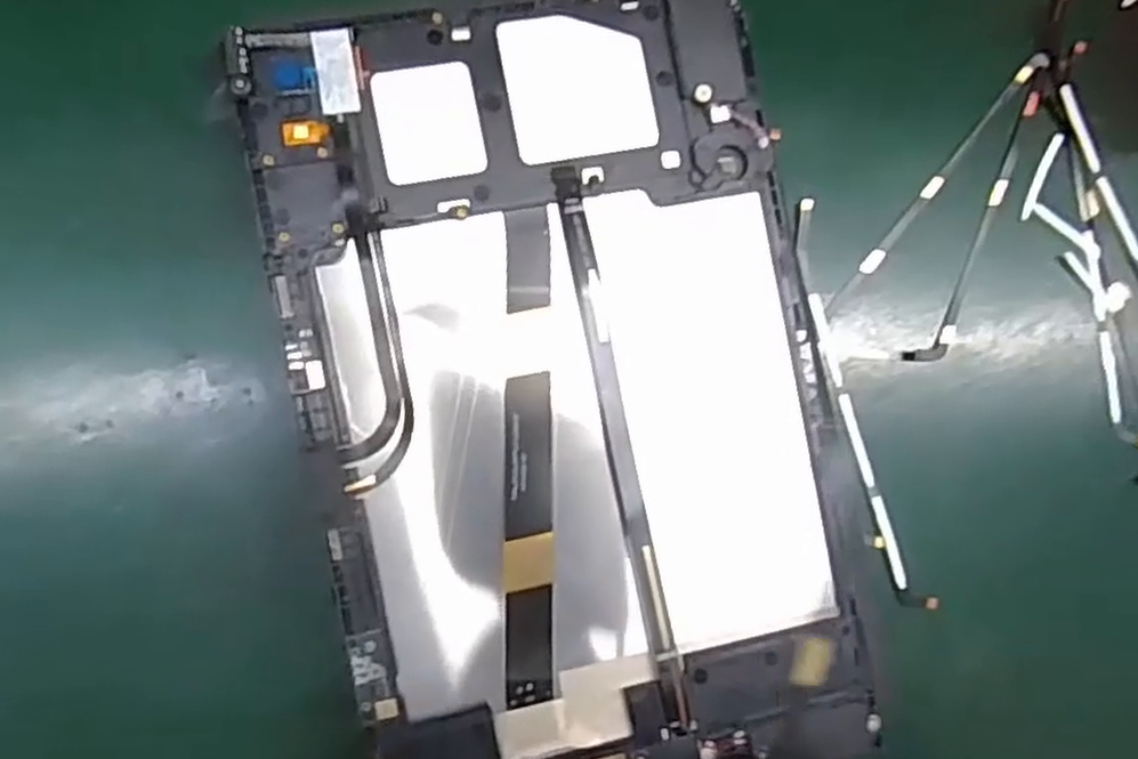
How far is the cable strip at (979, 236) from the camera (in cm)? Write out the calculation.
Edge pixels: (1040, 95), (914, 363)
Actual size ~ 10.3 cm
Size in pixels = sqrt((1040 - 914)**2 + (363 - 95)**2) = 296 px
Focal length ~ 850 px
Depth = focal length * actual size / size in pixels = 850 * 10.3 / 296 = 29.6 cm
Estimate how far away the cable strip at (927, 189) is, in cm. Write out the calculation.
Edge pixels: (1045, 54), (827, 319)
Actual size ~ 11.9 cm
Size in pixels = sqrt((1045 - 827)**2 + (319 - 54)**2) = 343 px
Depth = focal length * actual size / size in pixels = 850 * 11.9 / 343 = 29.5 cm
